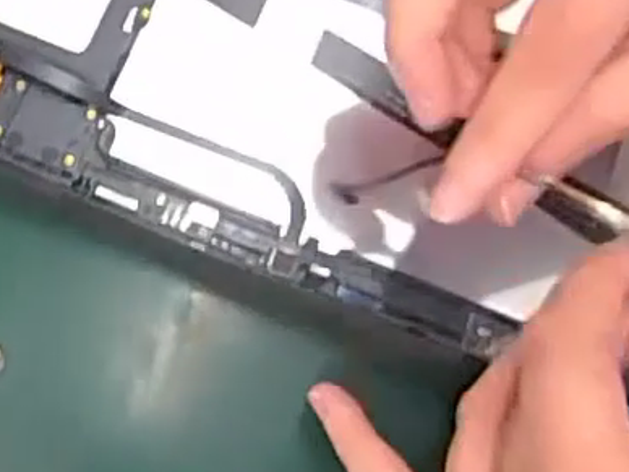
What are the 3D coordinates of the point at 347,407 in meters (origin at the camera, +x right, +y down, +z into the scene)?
(0.007, 0.044, 0.277)

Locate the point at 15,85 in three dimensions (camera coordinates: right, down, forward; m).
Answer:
(-0.084, -0.042, 0.278)

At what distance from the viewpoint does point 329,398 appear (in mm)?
279

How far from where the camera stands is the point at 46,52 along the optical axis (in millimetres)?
283

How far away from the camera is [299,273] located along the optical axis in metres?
0.28

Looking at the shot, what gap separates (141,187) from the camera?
10.97 inches

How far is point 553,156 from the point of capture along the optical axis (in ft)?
0.79

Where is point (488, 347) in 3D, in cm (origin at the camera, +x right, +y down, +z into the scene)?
(4.3, 2.8, 28.3)

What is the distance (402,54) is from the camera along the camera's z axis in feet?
0.78

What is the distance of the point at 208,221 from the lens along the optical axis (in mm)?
278

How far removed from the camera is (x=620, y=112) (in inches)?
9.52

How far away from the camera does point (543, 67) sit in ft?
0.77
